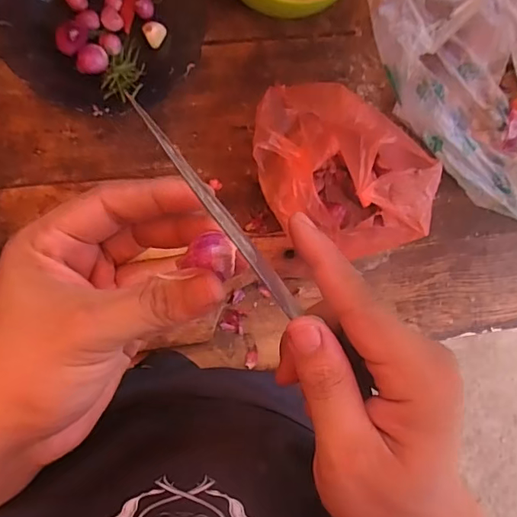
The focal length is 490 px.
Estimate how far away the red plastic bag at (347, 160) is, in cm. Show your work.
Endpoints: (257, 171), (442, 171)
Real size ≈ 16.7 cm
Size in the image = 442 - 257 = 185 px
Depth = focal length * real size / size in the image = 490 * 16.7 / 185 = 44.2 cm
